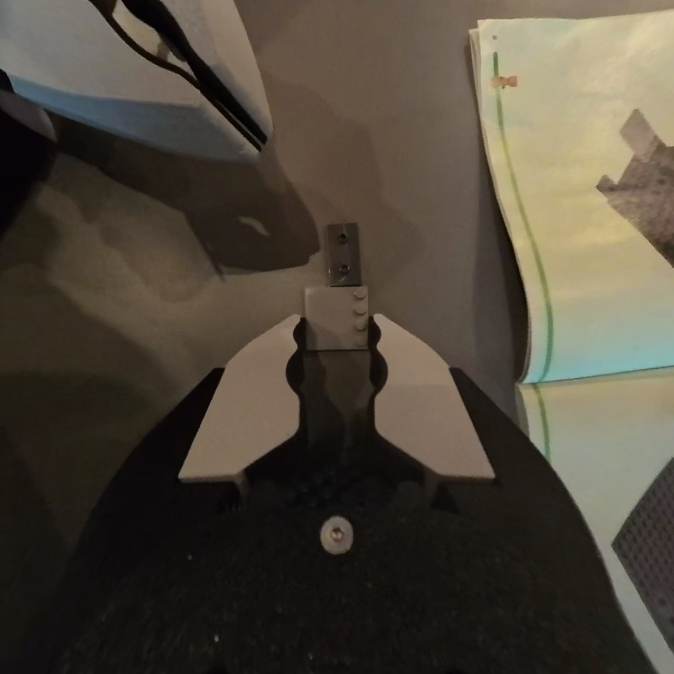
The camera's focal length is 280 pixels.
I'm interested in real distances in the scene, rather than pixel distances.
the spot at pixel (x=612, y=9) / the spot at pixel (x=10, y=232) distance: 13.6 in.
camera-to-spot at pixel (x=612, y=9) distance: 6.0 in.
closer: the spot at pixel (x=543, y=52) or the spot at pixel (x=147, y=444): The spot at pixel (x=147, y=444).
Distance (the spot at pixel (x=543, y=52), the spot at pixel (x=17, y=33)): 8.6 in.
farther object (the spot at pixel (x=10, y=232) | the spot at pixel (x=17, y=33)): The spot at pixel (x=10, y=232).
